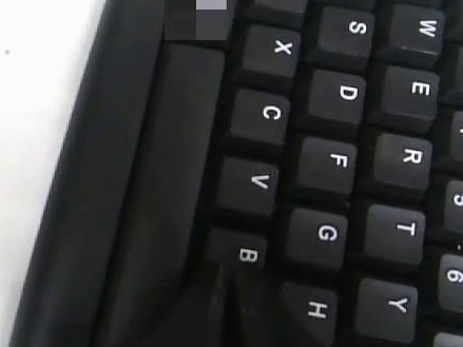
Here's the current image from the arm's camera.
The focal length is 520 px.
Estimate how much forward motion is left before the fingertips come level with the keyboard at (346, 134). Ignoring sideways offset, the keyboard at (346, 134) is ahead of the fingertips along the approach axis by 3.0 cm.
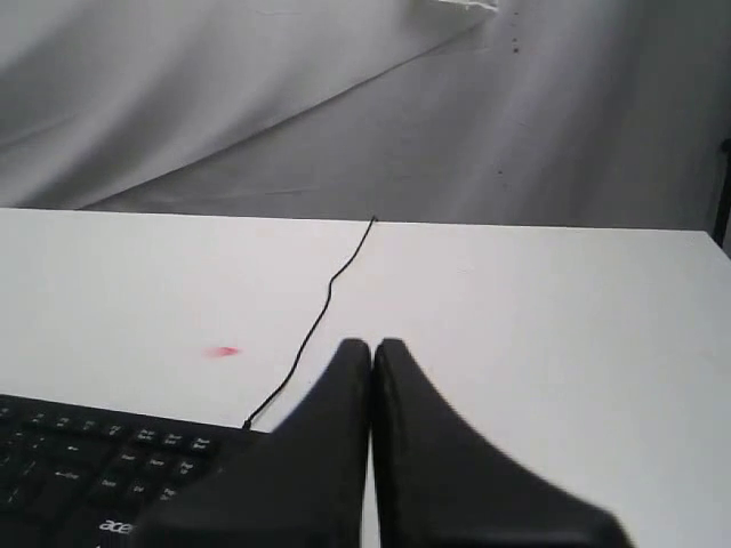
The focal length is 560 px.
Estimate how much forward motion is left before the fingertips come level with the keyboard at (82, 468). Ignoring sideways offset, the keyboard at (82, 468) is ahead of the fingertips along the approach axis by 16.5 cm.
